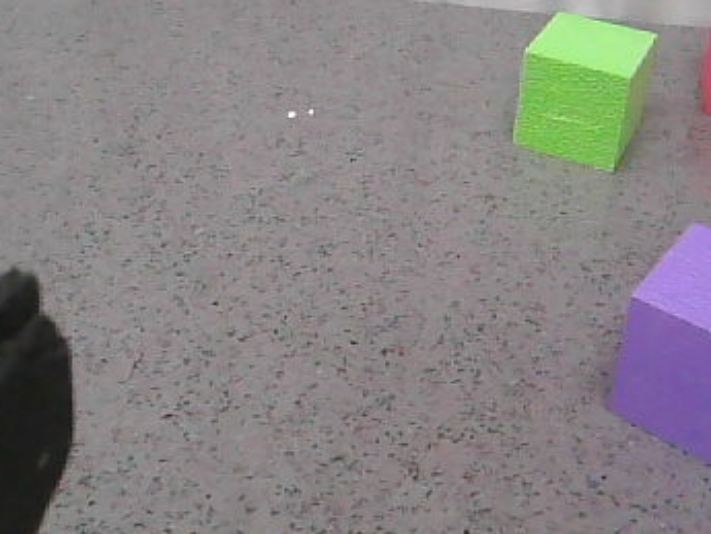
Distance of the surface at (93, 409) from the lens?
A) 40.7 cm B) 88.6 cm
A
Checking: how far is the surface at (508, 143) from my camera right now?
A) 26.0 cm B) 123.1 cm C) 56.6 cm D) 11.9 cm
C
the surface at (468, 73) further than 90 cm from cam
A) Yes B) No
B
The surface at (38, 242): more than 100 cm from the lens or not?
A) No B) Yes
A
